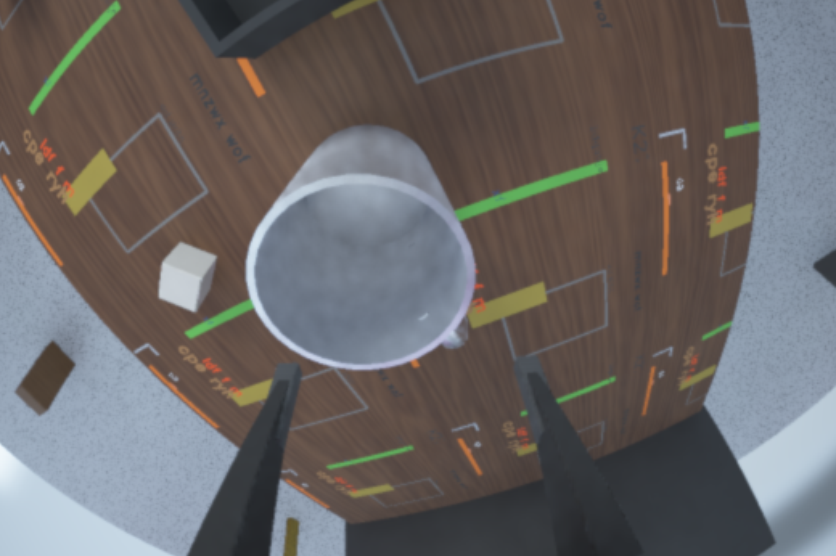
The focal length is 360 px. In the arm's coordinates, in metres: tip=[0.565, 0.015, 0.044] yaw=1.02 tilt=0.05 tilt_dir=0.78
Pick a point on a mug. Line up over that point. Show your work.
Mug: at (362, 256)
Going straight down, the gripper lands at: (394, 223)
Offset right in the image ≈ -0.021 m
Offset up in the image ≈ -0.016 m
Image right, in the arm's axes = (cos(yaw), sin(yaw)) = (cos(1.02), sin(1.02)) = (0.523, 0.852)
Image up, in the arm's axes = (-sin(yaw), cos(yaw)) = (-0.852, 0.523)
Move = offset right × image right + offset up × image up = -0.021 × (0.523, 0.852) + (-0.016) × (-0.852, 0.523) = (0.003, -0.026) m
Goal = tip + move = (0.565, 0.015) + (0.003, -0.026) = (0.568, -0.011) m
Length of the move = √(0.003² + (-0.026)²) = 0.026 m
Already lined up (within 0.02 m)? 0.026 ≥ 0.02, so no
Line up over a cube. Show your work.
Cube: at (187, 277)
Going straight down, the gripper lands at: (394, 223)
Offset right in the image ≈ -0.139 m
Offset up in the image ≈ -0.012 m
Image right, in the arm's axes = (cos(yaw), sin(yaw)) = (cos(1.02), sin(1.02)) = (0.523, 0.852)
Image up, in the arm's axes = (-sin(yaw), cos(yaw)) = (-0.852, 0.523)
Move = offset right × image right + offset up × image up = -0.139 × (0.523, 0.852) + (-0.012) × (-0.852, 0.523) = (-0.062, -0.125) m
Goal = tip + move = (0.565, 0.015) + (-0.062, -0.125) = (0.503, -0.110) m
Length of the move = √((-0.062)² + (-0.125)²) = 0.140 m
Already lined up (within 0.02 m)? 0.140 ≥ 0.02, so no
